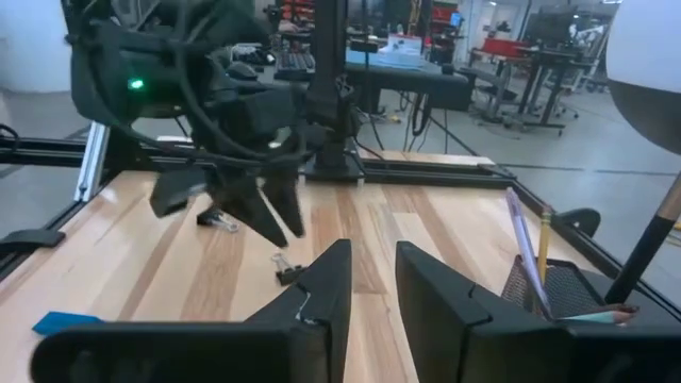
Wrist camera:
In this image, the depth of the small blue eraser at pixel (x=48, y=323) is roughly 30.4 cm.
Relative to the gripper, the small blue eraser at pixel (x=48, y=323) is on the left.
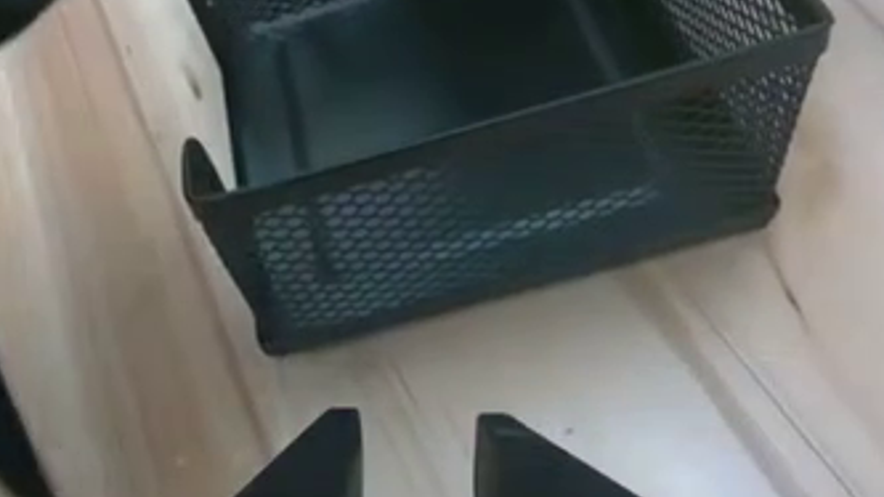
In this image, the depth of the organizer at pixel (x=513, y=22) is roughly 21.4 cm.
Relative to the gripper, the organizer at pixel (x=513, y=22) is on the right.
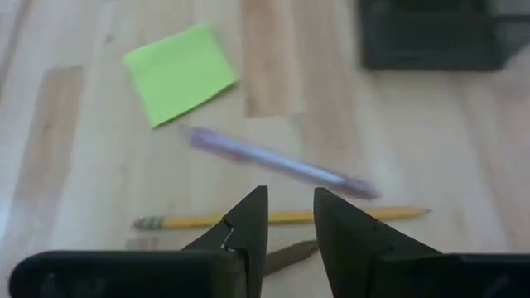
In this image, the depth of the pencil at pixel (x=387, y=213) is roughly 17.2 cm.
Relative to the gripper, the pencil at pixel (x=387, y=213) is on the right.
